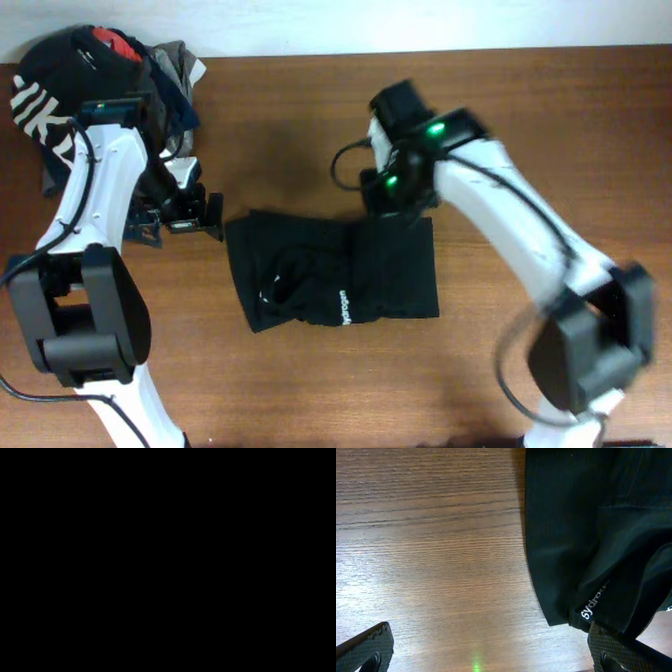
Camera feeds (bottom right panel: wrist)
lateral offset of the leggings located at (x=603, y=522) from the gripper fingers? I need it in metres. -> 0.078 m to the right
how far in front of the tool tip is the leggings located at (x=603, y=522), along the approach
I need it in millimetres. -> roughly 64 mm
